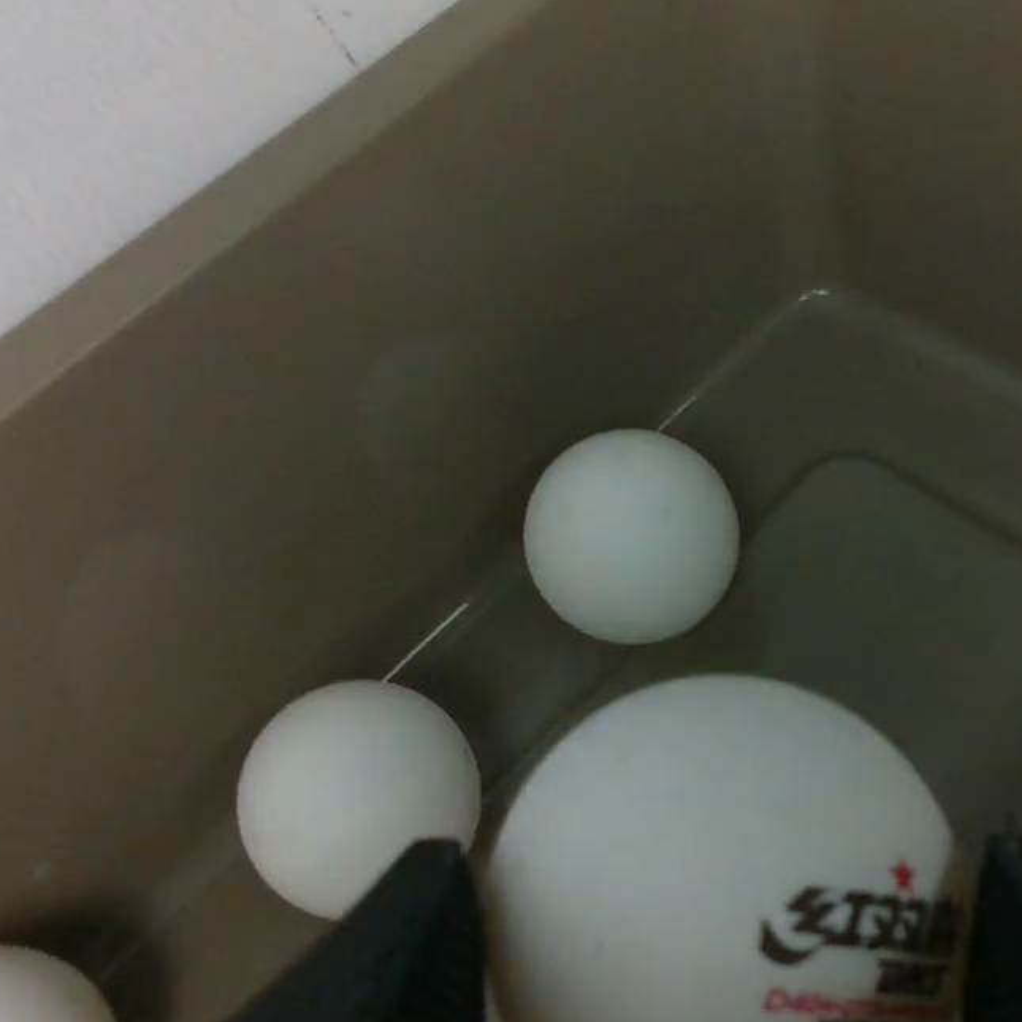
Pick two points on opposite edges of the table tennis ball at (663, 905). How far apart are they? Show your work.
Real size: about 3.7 cm
Edge pixels: (487, 905), (965, 905)
Apparent size = 965 - 487 = 478 px
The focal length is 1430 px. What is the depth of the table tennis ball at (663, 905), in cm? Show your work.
Distance from the camera = focal length * real size / apparent size = 1430 * 3.7 / 478 = 11.1 cm
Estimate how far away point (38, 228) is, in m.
0.234
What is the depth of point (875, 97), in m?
0.296
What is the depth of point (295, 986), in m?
0.091
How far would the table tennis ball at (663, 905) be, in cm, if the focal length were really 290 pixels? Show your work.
Distance from the camera = focal length * real size / apparent size = 290 * 3.7 / 478 = 2.2 cm
